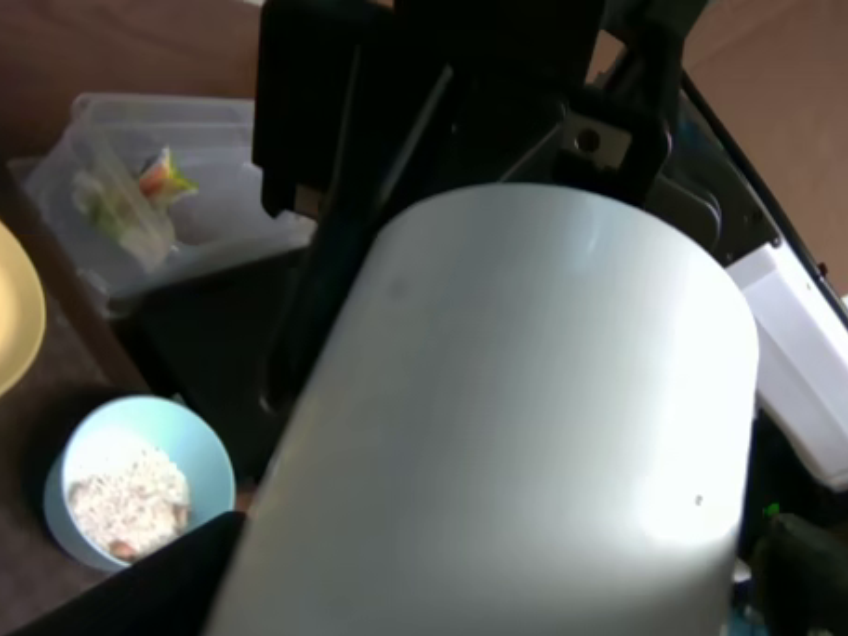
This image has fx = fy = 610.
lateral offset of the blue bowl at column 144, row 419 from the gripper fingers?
left by 25.3 centimeters

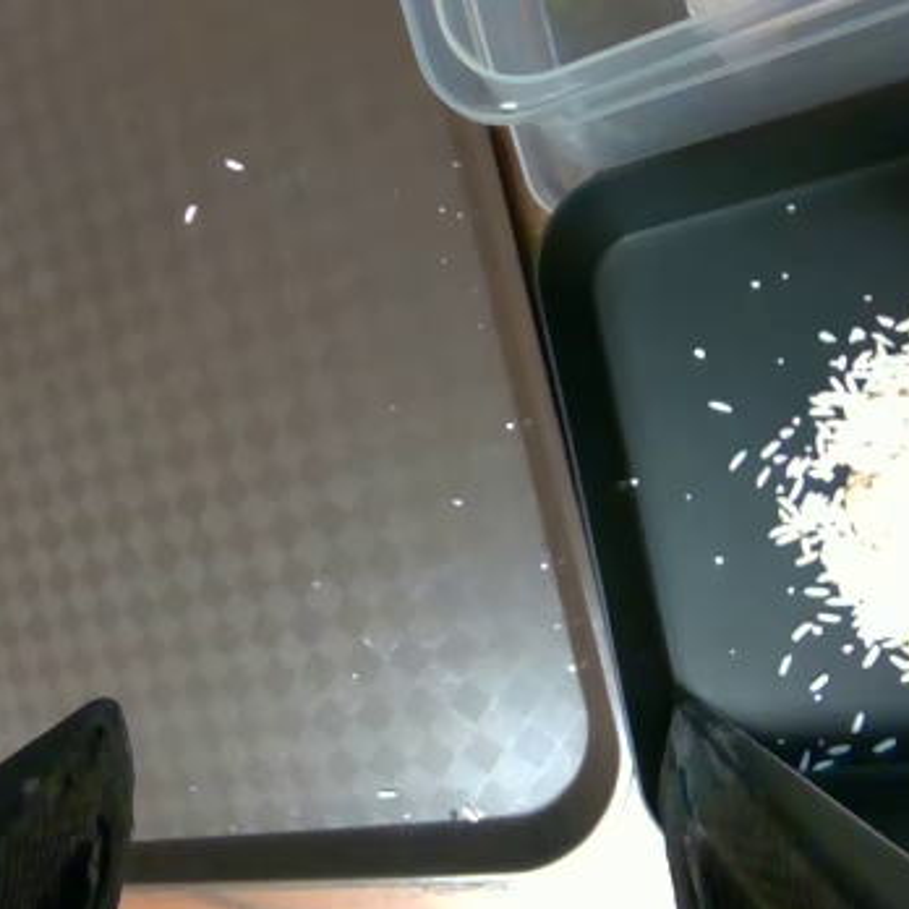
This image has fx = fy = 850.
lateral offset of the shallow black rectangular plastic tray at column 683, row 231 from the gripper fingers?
right by 8.4 centimeters

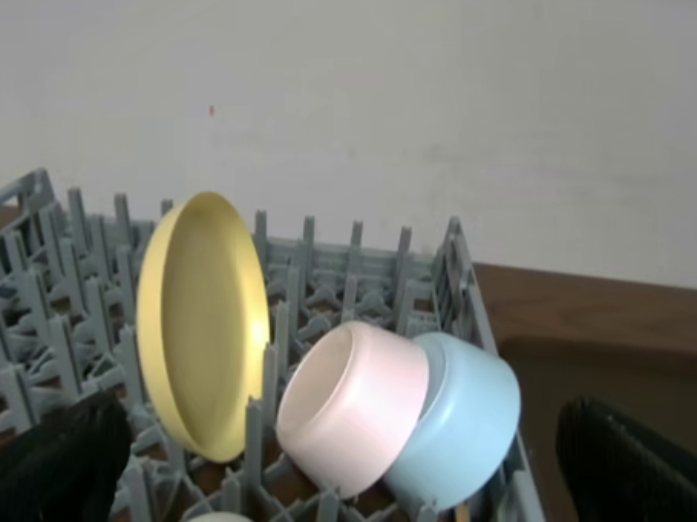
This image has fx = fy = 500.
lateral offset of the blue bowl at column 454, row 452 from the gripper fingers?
right by 6.9 centimeters

